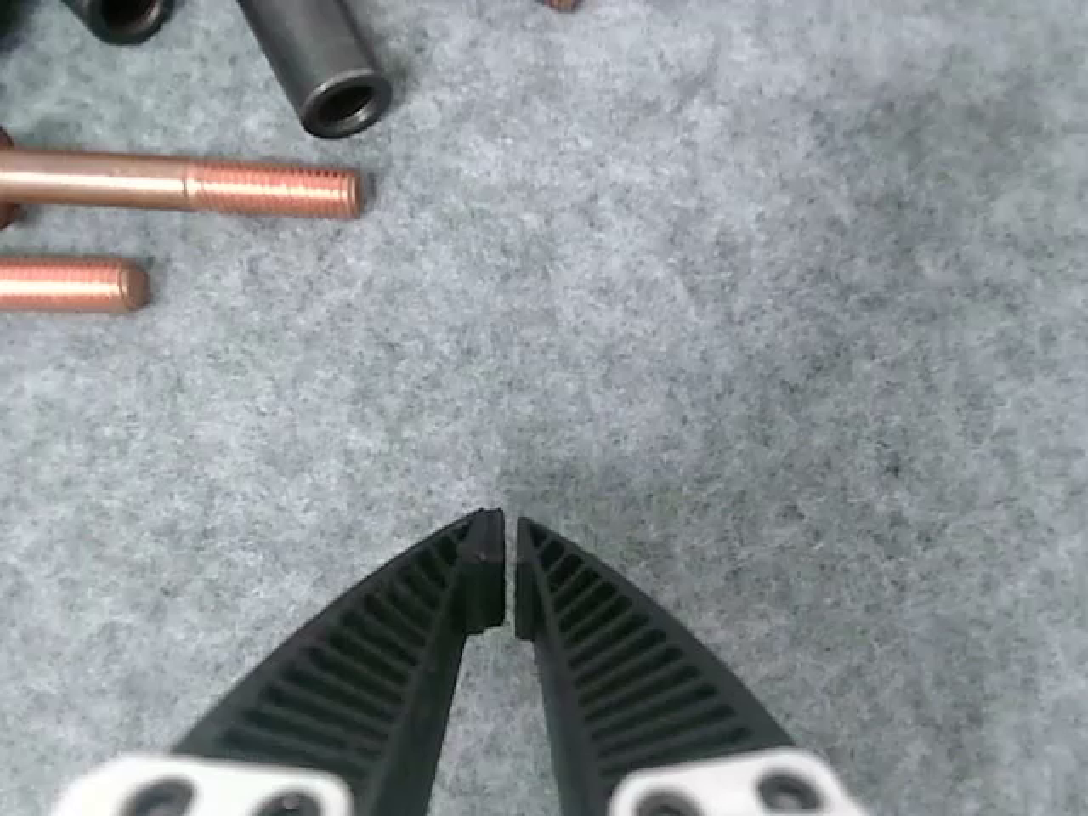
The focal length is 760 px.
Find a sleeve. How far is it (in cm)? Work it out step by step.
Location: (318, 65)
Opposite edges: (276, 77), (365, 31)
Span in the image = sqrt((365 - 276)^2 + (77 - 31)^2) = 100 px
Physical span ≈ 1.8 cm
Depth = focal length * physical span / span in the image = 760 * 1.8 / 100 = 13.7 cm
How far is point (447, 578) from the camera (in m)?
0.11
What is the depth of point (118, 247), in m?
0.14
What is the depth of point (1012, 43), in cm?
14.9
